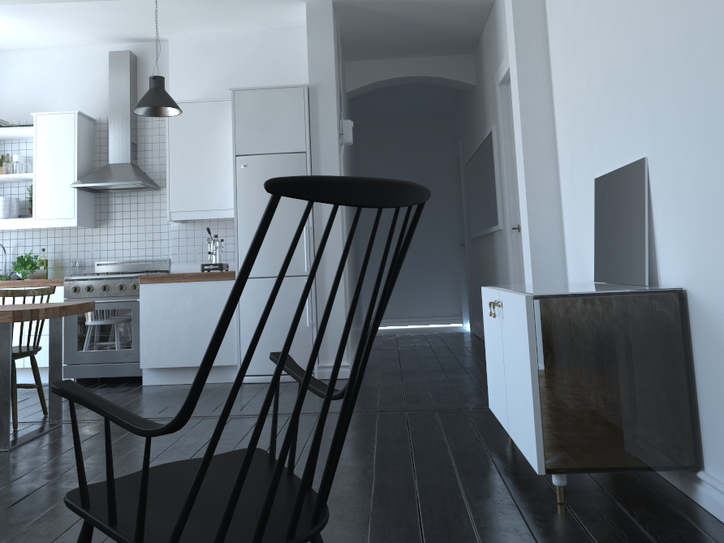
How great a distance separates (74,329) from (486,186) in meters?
4.02

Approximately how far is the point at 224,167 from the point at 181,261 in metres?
1.00

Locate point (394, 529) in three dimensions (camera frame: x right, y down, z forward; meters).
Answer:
(0.11, 0.84, 2.47)

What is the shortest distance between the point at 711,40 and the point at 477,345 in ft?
18.8

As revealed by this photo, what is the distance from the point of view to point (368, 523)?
8.29ft

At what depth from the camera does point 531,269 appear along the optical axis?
168 inches

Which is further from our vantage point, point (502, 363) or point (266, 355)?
point (266, 355)

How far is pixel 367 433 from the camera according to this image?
12.7ft

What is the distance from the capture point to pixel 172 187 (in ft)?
19.9

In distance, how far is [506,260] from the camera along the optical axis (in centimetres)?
635

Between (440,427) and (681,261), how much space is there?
1.75 meters

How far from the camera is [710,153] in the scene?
227 cm

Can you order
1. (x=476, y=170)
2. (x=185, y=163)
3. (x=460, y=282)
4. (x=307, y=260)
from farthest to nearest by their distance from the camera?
(x=460, y=282) > (x=476, y=170) > (x=185, y=163) > (x=307, y=260)

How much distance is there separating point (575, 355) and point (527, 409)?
484 cm

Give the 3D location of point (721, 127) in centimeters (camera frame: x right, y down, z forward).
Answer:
(110, -44, 218)

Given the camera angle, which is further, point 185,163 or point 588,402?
point 588,402

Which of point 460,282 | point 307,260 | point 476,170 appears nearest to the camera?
point 307,260

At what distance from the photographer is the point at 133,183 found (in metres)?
6.08

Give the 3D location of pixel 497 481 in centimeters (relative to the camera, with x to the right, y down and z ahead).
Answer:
(53, 81, 294)

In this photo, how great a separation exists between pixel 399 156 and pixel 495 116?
424 cm

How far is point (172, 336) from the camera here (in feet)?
18.9

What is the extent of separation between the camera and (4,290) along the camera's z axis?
4.74m

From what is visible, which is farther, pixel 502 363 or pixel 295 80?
pixel 295 80
